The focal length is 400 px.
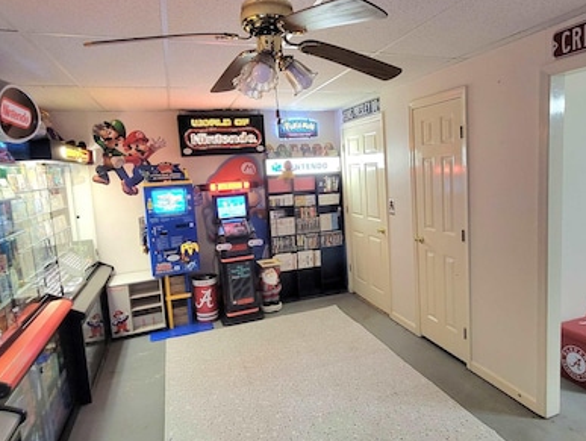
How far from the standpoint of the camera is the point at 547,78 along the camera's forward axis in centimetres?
220

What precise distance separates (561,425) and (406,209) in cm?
206

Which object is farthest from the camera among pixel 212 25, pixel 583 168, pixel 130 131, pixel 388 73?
pixel 130 131

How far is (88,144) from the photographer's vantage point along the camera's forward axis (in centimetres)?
448

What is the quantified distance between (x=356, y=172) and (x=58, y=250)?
123 inches

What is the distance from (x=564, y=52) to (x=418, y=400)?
239cm

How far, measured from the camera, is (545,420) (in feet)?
8.15

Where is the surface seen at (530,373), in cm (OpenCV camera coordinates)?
(158, 101, 257)

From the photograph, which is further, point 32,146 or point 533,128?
point 32,146

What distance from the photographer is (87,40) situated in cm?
217

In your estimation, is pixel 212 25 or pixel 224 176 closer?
pixel 212 25

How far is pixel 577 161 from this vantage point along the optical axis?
282 cm

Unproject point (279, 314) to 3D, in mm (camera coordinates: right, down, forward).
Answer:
(-135, 1064, 4667)

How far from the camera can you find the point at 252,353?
147 inches

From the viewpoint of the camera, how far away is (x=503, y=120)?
8.36 ft

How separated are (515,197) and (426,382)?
1531mm

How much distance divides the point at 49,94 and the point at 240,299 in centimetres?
262

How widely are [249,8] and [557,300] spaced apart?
2.44m

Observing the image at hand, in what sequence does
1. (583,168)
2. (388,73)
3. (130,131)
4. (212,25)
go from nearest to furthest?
(388,73)
(212,25)
(583,168)
(130,131)

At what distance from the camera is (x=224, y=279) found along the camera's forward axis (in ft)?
14.8

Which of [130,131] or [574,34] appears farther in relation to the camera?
[130,131]

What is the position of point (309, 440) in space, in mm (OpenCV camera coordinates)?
(114, 1342, 2513)

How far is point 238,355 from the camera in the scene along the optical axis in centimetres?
372
